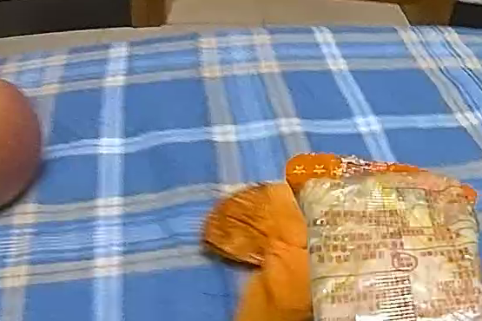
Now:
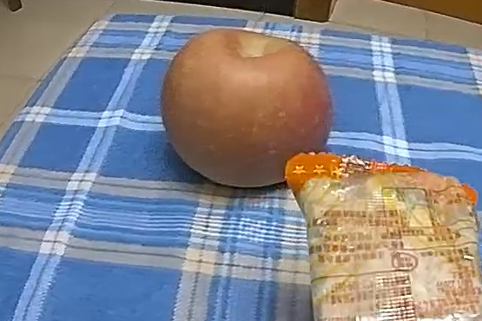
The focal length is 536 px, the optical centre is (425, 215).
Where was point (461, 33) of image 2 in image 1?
[300, 10]
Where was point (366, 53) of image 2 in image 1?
[103, 61]
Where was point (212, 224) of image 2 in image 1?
out of view
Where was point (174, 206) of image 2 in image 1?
out of view
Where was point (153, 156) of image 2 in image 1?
out of view
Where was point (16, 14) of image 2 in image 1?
out of view
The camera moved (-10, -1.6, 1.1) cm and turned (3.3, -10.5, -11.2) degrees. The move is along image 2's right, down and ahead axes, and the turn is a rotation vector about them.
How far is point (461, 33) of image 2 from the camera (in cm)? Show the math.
In image 1: (300, 10)
Lens distortion: too large to triangulate
Depth by eye ≈ 166.1 cm
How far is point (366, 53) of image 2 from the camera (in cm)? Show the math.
In image 1: (103, 61)
Lens distortion: too large to triangulate
Depth by eye ≈ 33.6 cm
